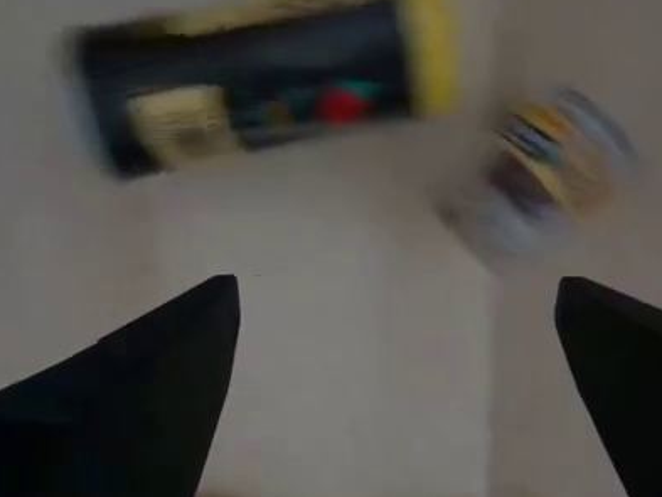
> Exchanging the fallen yellow-lidded jar at pixel (266, 59) with the small blurred jar at pixel (543, 176), does the small blurred jar at pixel (543, 176) travel toward the image's left or right side?
(1) left (2) right
1
> For someone facing the camera, would it be right to tell them the small blurred jar at pixel (543, 176) is on their left compared to the fallen yellow-lidded jar at pixel (266, 59)?
(1) no (2) yes
2
